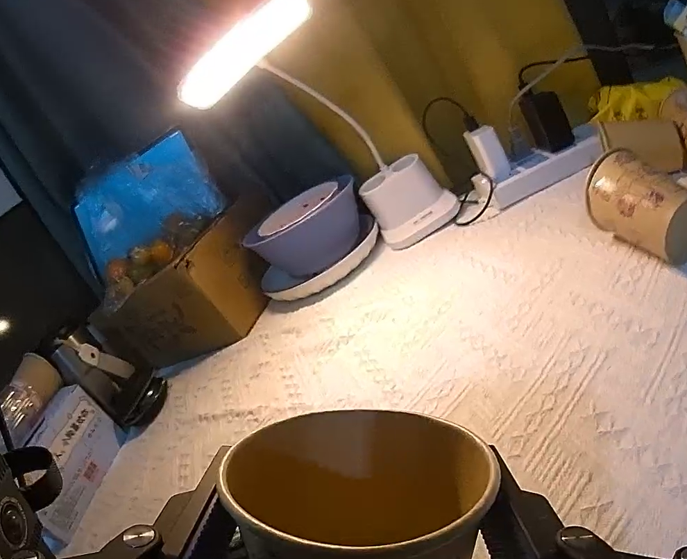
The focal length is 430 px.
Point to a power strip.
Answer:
(536, 164)

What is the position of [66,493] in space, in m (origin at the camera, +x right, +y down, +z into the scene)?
(-0.346, 0.247, 0.396)

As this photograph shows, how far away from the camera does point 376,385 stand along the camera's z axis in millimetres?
330

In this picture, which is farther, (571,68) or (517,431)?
(571,68)

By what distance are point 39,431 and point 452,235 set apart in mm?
552

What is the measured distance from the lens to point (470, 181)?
1.743 ft

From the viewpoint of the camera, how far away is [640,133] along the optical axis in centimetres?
31.7

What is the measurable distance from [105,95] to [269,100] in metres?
0.30

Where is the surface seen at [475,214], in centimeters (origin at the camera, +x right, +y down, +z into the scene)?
(15.3, -7.8, 48.4)

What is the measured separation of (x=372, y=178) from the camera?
1.831ft

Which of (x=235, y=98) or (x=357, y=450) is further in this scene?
(x=235, y=98)

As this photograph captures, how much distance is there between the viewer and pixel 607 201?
27.3 centimetres

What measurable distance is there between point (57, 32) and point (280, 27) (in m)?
0.47

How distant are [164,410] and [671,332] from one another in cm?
54.8

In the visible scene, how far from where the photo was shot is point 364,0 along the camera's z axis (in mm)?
434

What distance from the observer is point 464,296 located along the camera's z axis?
36.4cm

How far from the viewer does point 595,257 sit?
0.31m

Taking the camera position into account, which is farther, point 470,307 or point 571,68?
point 571,68
